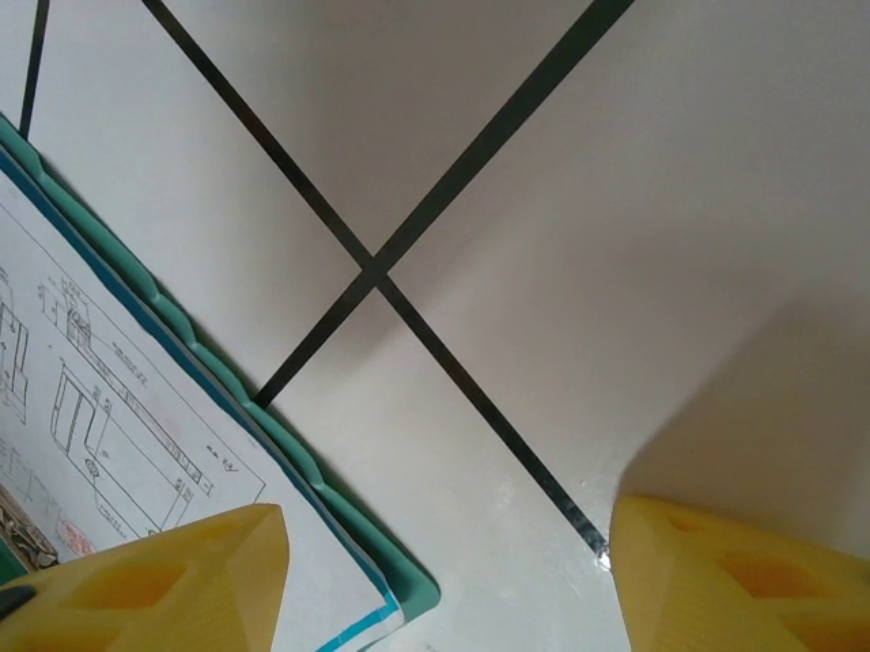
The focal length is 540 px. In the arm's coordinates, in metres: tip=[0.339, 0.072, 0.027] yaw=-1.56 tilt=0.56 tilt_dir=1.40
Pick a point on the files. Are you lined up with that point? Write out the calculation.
Files: at (124, 408)
Spot straight below the gripper: (488, 479)
Gap right in the picture ≈ -0.129 m
Gap up in the picture ≈ -0.018 m, ignoring height (the point only appears above the landing spot because of the viewpoint)
Picture right, in the arm's axes = (cos(yaw), sin(yaw)) = (cos(-1.56), sin(-1.56)) = (0.011, -1.000)
Picture up, in the arm's axes = (-sin(yaw), cos(yaw)) = (1.000, 0.011)
Move = gap right * picture right + gap up * picture up = -0.129 * (0.011, -1.000) + (-0.018) * (1.000, 0.011) = (-0.019, 0.129) m
New position = tip + move = (0.339, 0.072) + (-0.019, 0.129) = (0.320, 0.201) m
Length of the move = sqrt((-0.019)^2 + 0.129^2) = 0.130 m
Lined up (within 0.02 m)? 0.130 >= 0.02, so no
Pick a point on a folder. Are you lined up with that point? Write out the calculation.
Folder: at (292, 458)
Spot straight below the gripper: (488, 479)
Gap right in the picture ≈ -0.053 m
Gap up in the picture ≈ -0.011 m, ignoring height (the point only appears above the landing spot because of the viewpoint)
Picture right, in the arm's axes = (cos(yaw), sin(yaw)) = (cos(-1.56), sin(-1.56)) = (0.011, -1.000)
Picture up, in the arm's axes = (-sin(yaw), cos(yaw)) = (1.000, 0.011)
Move = gap right * picture right + gap up * picture up = -0.053 * (0.011, -1.000) + (-0.011) * (1.000, 0.011) = (-0.012, 0.053) m
New position = tip + move = (0.339, 0.072) + (-0.012, 0.053) = (0.327, 0.125) m
Length of the move = sqrt((-0.012)^2 + 0.053^2) = 0.054 m
Lined up (within 0.02 m)? 0.054 >= 0.02, so no
